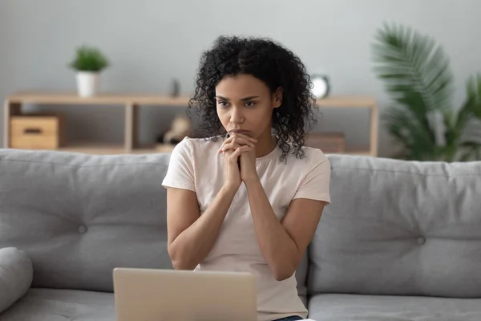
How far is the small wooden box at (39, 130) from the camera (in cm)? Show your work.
Endpoints: (9, 131), (61, 132)
Physical span ~ 26.3 cm
Span in the image = sqrt((61 - 9)**2 + (132 - 131)**2) = 52 px
Focal length ~ 820 px
Depth = focal length * physical span / span in the image = 820 * 26.3 / 52 = 414.7 cm
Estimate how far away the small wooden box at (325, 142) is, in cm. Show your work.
Endpoints: (305, 142), (345, 142)
Physical span ~ 20.4 cm
Span in the image = 345 - 305 = 40 px
Depth = focal length * physical span / span in the image = 820 * 20.4 / 40 = 418.2 cm
